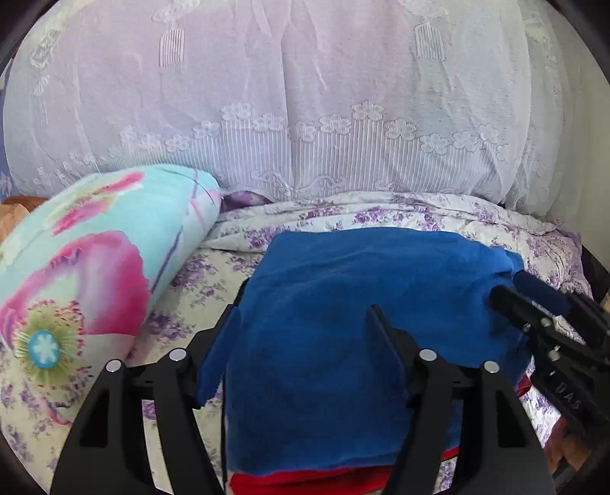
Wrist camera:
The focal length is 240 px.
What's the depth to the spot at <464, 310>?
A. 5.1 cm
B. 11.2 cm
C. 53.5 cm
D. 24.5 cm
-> B
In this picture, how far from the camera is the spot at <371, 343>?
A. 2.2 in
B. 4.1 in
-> B
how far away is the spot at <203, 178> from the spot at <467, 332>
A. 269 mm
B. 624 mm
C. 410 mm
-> C
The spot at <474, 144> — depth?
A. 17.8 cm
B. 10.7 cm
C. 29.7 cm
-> C
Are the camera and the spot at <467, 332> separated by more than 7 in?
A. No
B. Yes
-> A
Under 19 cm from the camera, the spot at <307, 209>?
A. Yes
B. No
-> B
